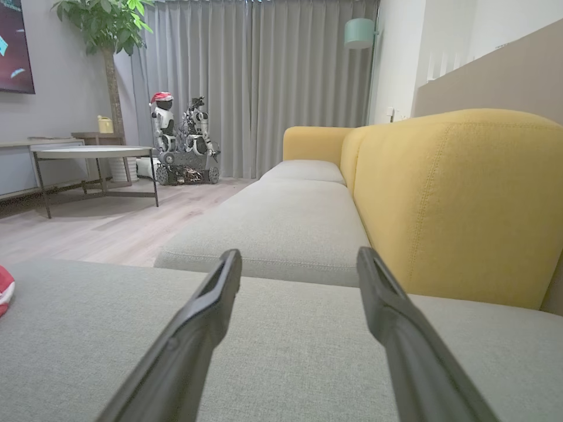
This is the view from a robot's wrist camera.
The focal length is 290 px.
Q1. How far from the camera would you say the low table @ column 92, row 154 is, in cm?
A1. 204.1 cm

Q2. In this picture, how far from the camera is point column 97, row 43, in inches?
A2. 120.7 in

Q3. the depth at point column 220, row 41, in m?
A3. 3.652 m

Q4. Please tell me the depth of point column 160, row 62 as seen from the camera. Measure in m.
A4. 3.802 m

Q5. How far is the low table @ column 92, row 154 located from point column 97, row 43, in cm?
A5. 175.7 cm

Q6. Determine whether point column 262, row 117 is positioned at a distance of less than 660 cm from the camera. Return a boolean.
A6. true

